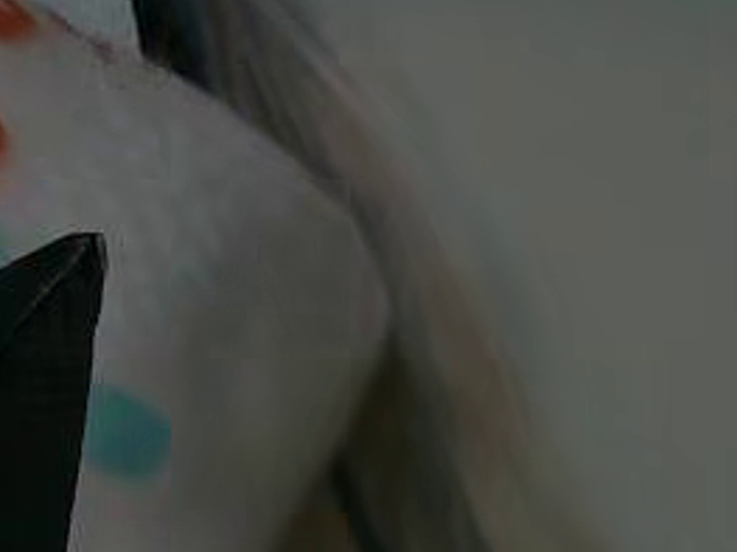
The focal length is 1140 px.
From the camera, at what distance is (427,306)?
0.408m

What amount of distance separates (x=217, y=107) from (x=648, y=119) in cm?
16.3

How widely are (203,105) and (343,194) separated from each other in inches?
2.70

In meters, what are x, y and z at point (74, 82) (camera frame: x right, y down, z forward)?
(-0.096, -0.063, 0.357)

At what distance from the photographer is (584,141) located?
1.380 feet

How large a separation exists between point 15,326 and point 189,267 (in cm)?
26.8

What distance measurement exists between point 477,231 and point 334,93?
85mm

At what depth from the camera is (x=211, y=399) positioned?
35.1 cm

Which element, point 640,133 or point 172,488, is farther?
point 640,133

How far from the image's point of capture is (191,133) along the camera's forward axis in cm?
37.7

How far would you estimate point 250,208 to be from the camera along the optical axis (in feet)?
1.243

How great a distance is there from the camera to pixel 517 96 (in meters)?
0.432

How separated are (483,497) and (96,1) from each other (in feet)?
0.803

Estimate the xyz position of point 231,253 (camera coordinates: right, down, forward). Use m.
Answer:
(-0.045, -0.008, 0.367)

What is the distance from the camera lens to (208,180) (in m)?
0.372

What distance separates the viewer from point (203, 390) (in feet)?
1.146

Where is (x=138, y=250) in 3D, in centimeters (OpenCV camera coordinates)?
(-7.1, -0.8, 34.7)

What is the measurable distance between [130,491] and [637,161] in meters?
0.214

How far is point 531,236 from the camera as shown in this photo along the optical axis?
40.4cm
